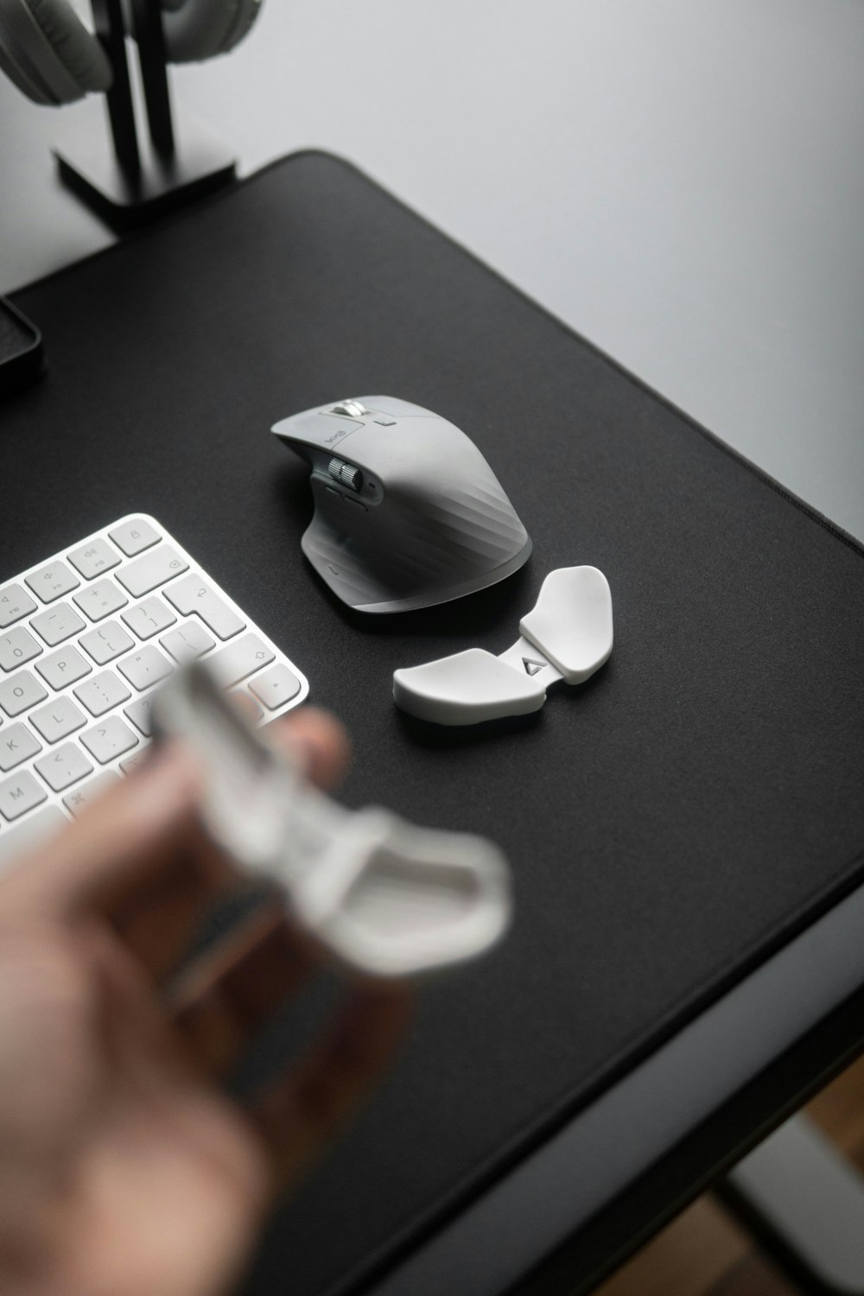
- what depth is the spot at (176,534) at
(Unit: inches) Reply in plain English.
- The spot at (176,534) sits 29.2 inches from the camera.
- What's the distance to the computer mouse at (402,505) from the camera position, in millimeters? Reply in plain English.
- In this image, the depth of the computer mouse at (402,505) is roughly 698 millimeters.
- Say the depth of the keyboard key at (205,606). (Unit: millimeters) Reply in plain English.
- The z-distance from the camera to the keyboard key at (205,606) is 708 millimeters.
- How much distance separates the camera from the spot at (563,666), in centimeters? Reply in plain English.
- The spot at (563,666) appears at a camera distance of 69.2 centimeters.
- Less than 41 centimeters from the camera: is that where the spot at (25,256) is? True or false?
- False
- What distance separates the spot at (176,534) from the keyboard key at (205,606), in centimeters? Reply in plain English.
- In the real scene, the spot at (176,534) and the keyboard key at (205,606) are separated by 4.8 centimeters, point to point.
